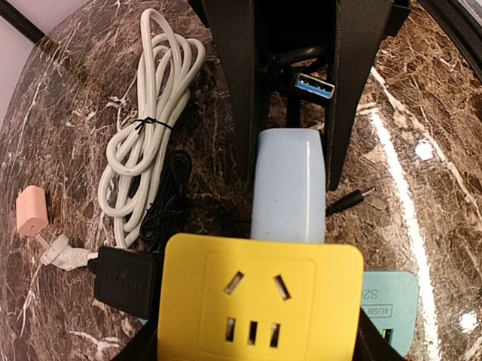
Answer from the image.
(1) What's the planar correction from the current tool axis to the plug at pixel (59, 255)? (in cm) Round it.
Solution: Left by 17 cm; down by 6 cm
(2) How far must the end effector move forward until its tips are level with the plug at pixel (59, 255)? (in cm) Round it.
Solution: About 9 cm
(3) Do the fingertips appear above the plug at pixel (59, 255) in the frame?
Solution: No
